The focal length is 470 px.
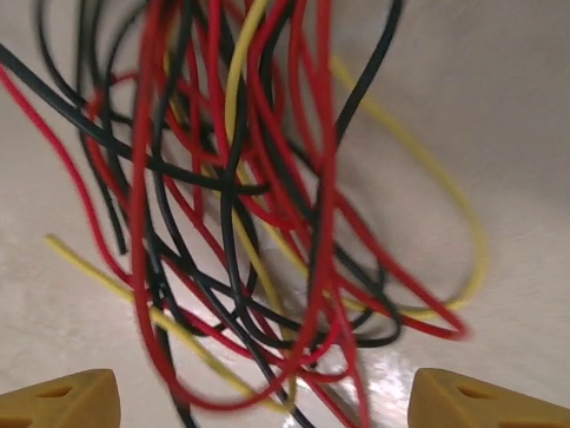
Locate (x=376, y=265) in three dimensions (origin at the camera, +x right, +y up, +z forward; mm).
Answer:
(32, -18, 167)

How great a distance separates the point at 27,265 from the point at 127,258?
50 millimetres

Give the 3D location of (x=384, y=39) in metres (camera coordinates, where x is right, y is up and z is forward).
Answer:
(0.030, 0.053, 0.143)

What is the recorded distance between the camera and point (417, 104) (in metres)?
0.156

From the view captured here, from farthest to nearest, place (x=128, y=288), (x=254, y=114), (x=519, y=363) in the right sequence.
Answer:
(x=128, y=288) → (x=519, y=363) → (x=254, y=114)

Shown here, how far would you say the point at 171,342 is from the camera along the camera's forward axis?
0.189 m

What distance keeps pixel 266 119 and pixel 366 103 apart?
39 mm

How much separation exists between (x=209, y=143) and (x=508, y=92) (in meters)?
0.100

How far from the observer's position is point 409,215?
0.162 metres

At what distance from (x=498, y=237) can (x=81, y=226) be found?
0.159 meters

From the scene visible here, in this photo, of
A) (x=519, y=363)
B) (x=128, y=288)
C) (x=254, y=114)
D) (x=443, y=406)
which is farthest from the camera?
(x=128, y=288)

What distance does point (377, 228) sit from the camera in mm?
165

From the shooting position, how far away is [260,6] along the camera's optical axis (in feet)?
0.424

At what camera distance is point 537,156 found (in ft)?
0.496

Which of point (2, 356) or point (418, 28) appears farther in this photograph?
point (2, 356)

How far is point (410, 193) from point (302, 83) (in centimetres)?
5.3

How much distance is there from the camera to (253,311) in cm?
16.8

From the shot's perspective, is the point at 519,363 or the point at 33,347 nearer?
the point at 519,363

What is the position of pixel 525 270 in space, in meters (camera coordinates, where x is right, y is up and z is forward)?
(0.080, -0.019, 0.157)

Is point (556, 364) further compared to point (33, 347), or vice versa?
point (33, 347)

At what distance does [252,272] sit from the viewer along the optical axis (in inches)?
6.88

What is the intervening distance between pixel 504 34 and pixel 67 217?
0.571 feet

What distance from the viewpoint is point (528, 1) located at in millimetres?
145
